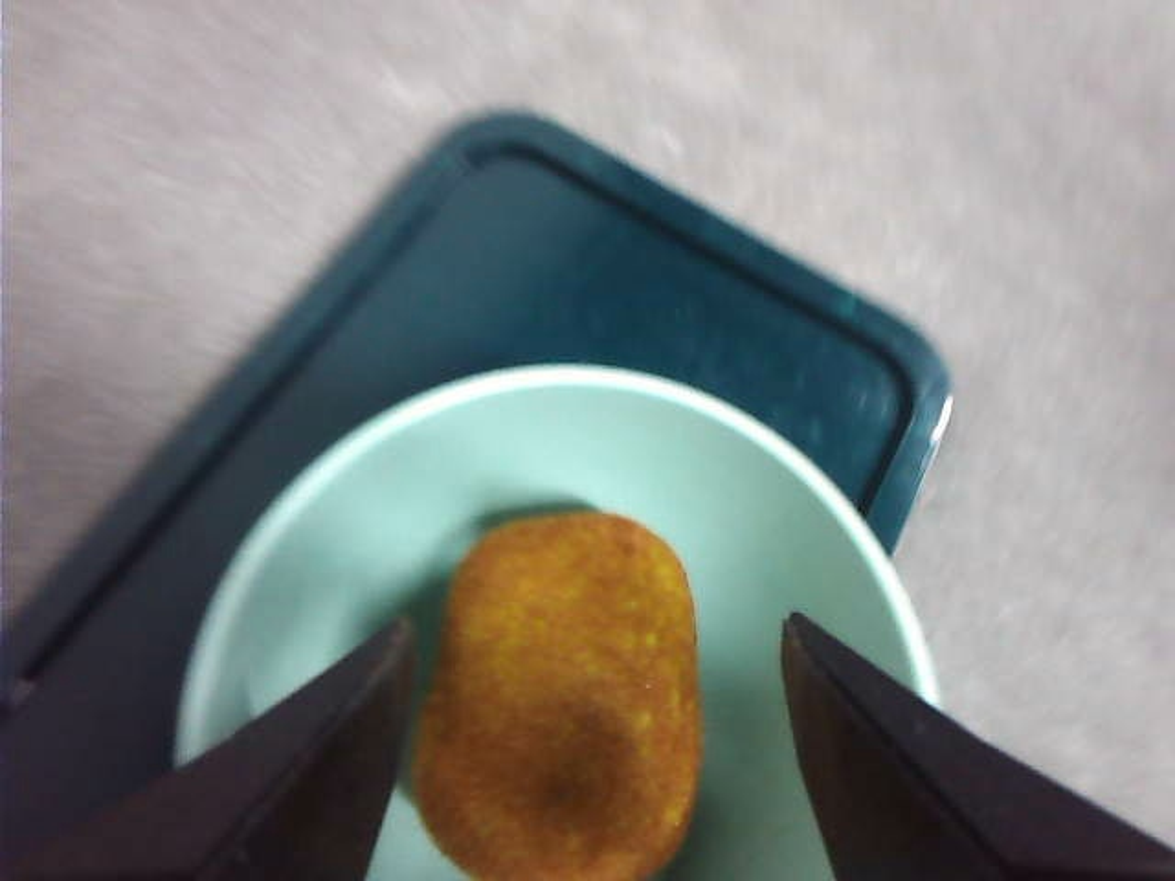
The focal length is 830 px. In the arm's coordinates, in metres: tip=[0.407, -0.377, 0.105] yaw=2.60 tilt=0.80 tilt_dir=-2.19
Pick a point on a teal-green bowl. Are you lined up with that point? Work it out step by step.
Teal-green bowl: pixel (366, 535)
Spot straight below the gripper: (596, 674)
Offset right in the picture ≈ -0.045 m
Offset up in the picture ≈ 0.029 m
Picture right, in the arm's axes = (cos(yaw), sin(yaw)) = (cos(2.60), sin(2.60)) = (-0.857, 0.516)
Picture up, in the arm's axes = (-sin(yaw), cos(yaw)) = (-0.516, -0.857)
Move = offset right × picture right + offset up × picture up = -0.045 × (-0.857, 0.516) + 0.029 × (-0.516, -0.857) = (0.024, -0.048) m
New position = tip + move = (0.407, -0.377) + (0.024, -0.048) = (0.431, -0.425) m
Length of the move = √(0.024² + (-0.048)²) = 0.054 m
Lined up (within 0.02 m)? 0.054 ≥ 0.02, so no
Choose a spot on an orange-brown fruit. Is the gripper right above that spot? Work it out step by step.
Orange-brown fruit: pixel (562, 691)
Spot straight below the gripper: (596, 674)
Offset right in the picture ≈ -0.006 m
Offset up in the picture ≈ -0.002 m
Picture right, in the arm's axes = (cos(yaw), sin(yaw)) = (cos(2.60), sin(2.60)) = (-0.857, 0.516)
Picture up, in the arm's axes = (-sin(yaw), cos(yaw)) = (-0.516, -0.857)
Move = offset right × picture right + offset up × picture up = -0.006 × (-0.857, 0.516) + (-0.002) × (-0.516, -0.857) = (0.006, -0.001) m
New position = tip + move = (0.407, -0.377) + (0.006, -0.001) = (0.413, -0.378) m
Length of the move = √(0.006² + (-0.001)²) = 0.006 m
Lined up (within 0.02 m)? 0.006 < 0.02, so yes
